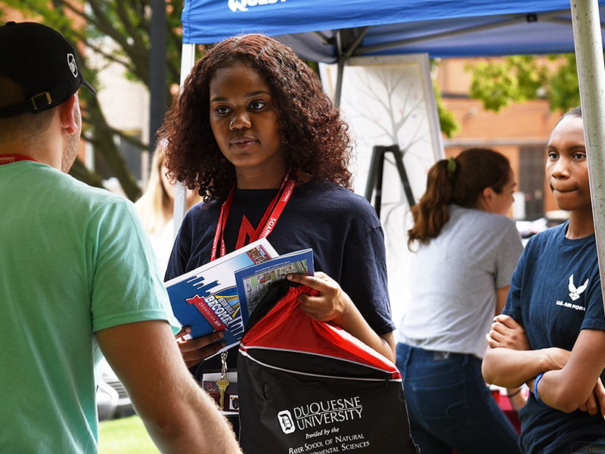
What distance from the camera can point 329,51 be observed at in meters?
5.15

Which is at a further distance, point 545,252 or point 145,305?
point 545,252

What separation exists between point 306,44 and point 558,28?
1796 millimetres

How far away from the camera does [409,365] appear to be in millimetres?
3766

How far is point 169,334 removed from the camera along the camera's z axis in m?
1.43

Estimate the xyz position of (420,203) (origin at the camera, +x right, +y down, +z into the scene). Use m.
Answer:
(0.57, -0.11, 4.00)

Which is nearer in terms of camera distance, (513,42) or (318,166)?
(318,166)

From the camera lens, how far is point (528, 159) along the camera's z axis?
100.0 ft

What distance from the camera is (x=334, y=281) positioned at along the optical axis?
209 centimetres

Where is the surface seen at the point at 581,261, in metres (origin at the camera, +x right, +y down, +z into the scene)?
(0.76, 0.09, 2.24)

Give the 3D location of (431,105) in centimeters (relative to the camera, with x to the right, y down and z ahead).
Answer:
(83, -78, 528)

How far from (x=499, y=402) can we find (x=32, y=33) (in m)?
3.53

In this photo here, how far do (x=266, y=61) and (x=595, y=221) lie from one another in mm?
1009

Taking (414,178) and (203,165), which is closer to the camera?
(203,165)

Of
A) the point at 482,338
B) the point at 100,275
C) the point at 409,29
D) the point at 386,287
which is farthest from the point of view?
the point at 409,29

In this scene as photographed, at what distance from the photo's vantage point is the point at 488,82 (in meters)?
16.6

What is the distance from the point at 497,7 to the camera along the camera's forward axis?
119 inches

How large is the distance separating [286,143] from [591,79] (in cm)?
84

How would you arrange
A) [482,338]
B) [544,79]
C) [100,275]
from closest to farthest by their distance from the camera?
[100,275] → [482,338] → [544,79]

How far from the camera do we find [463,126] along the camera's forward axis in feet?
96.9

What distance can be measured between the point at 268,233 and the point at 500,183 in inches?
79.8

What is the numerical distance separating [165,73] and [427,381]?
419 centimetres

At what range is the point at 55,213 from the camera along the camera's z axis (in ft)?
4.65
